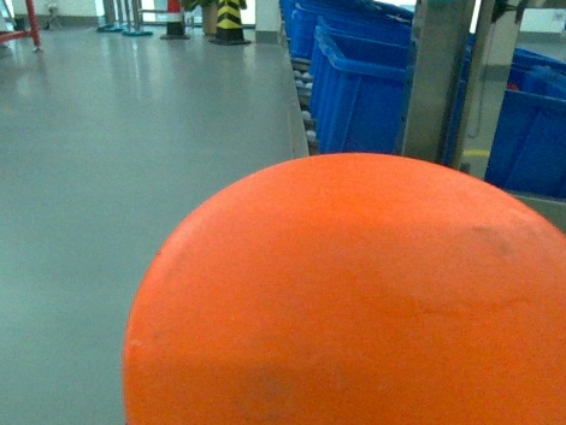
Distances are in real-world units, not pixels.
I'm wondering how far the point at (x=434, y=242) is from the point at (x=508, y=240). ~12 millimetres
Tell me the distance from the viewpoint to the point at (x=434, y=242). ~76 millimetres
Please compare the point at (x=393, y=195) and the point at (x=434, y=408) and say which is nearer to the camera. the point at (x=434, y=408)
Say the depth of the point at (x=369, y=133). ~799 millimetres
